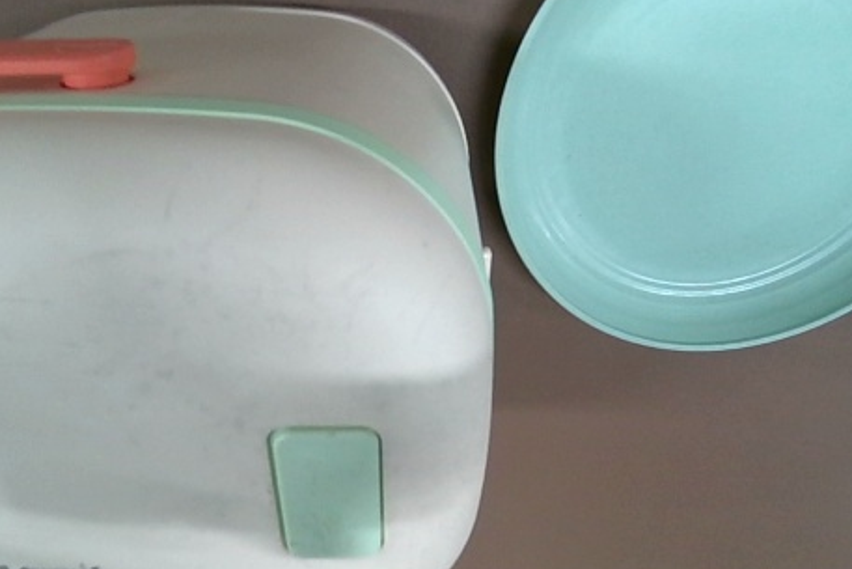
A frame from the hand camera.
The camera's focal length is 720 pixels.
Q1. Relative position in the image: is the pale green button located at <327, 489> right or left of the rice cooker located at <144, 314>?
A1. right

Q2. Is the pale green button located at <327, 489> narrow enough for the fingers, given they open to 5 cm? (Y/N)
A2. Y

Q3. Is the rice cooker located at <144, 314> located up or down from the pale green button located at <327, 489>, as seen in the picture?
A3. up

